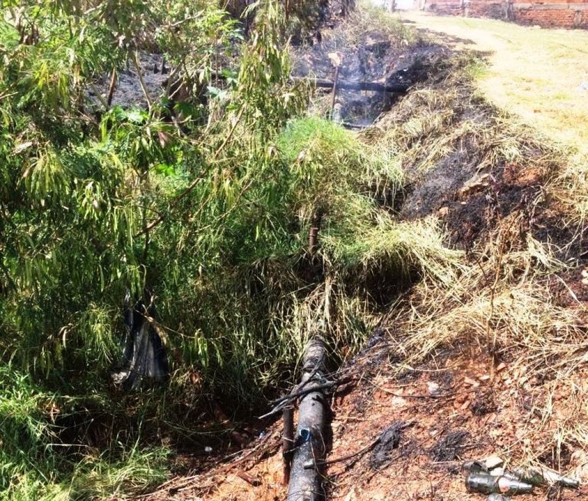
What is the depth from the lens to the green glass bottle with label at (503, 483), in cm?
277.1
